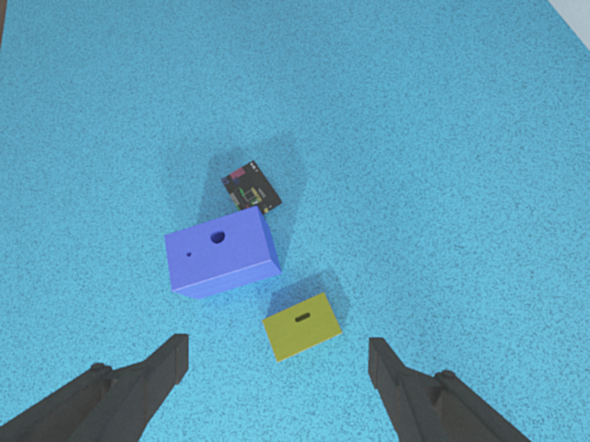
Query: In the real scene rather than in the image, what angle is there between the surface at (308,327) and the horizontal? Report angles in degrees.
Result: Roughly 0°
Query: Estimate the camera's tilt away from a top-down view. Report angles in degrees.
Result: Roughly 22°
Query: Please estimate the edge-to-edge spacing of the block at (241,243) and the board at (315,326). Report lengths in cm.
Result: Roughly 4.3 centimetres
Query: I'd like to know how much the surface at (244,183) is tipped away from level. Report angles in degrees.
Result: Roughly 9°
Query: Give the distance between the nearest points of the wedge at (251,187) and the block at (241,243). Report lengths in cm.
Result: Roughly 1.2 centimetres
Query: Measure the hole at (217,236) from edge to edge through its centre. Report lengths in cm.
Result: Roughly 1.6 centimetres
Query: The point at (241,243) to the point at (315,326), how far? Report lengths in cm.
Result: Roughly 11.7 centimetres
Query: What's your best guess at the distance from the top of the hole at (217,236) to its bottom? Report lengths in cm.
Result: Roughly 3.0 centimetres
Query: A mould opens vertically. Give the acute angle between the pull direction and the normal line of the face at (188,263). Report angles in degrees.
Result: Roughly 0°
